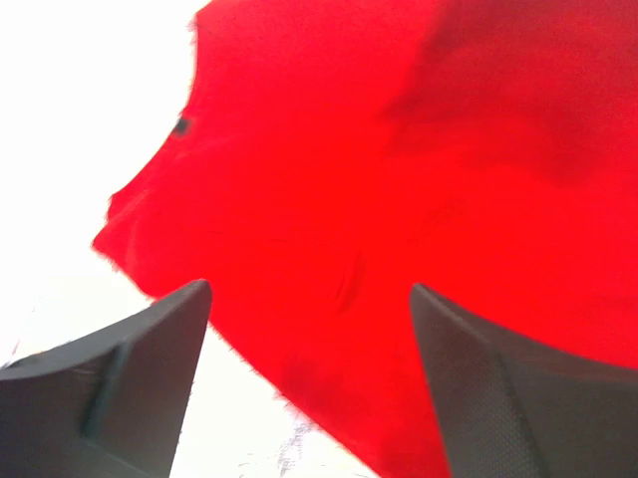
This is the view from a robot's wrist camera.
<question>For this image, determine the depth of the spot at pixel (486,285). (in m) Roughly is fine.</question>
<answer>0.18 meters.</answer>
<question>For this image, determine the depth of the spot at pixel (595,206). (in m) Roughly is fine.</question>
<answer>0.17 meters.</answer>
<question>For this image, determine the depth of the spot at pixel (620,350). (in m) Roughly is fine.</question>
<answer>0.15 meters.</answer>
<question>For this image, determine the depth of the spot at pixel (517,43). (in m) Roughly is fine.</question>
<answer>0.19 meters.</answer>
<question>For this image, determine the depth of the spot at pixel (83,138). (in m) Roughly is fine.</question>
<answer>0.35 meters.</answer>
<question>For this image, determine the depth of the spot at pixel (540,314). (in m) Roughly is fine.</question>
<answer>0.17 meters.</answer>
